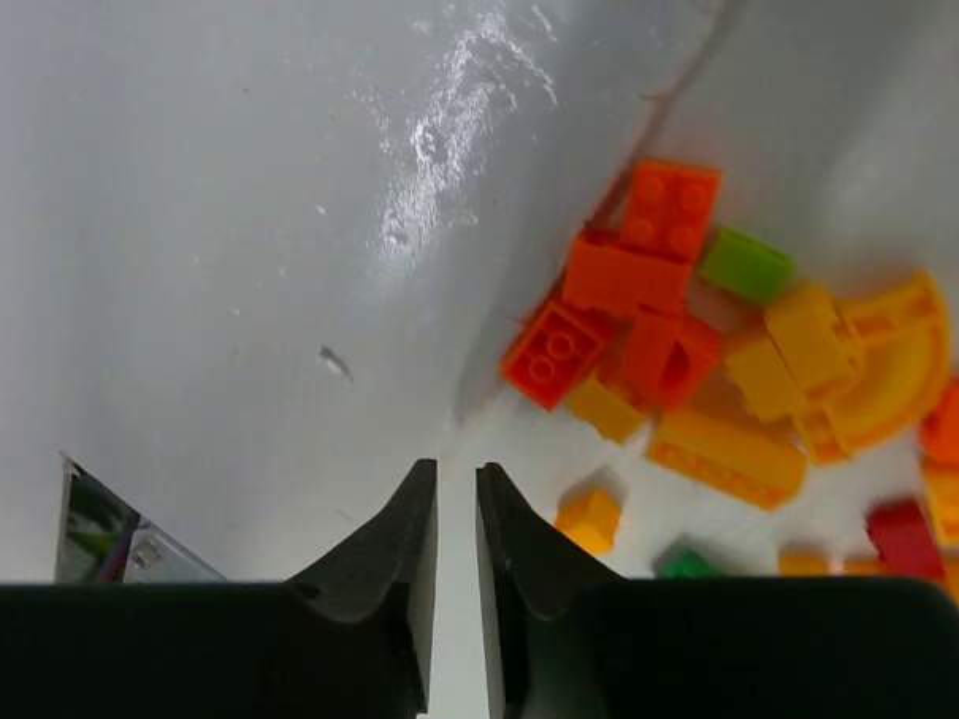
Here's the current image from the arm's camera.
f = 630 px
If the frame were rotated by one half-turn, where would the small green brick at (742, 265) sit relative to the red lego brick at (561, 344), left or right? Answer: left
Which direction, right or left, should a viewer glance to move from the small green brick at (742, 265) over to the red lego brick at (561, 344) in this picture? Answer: left
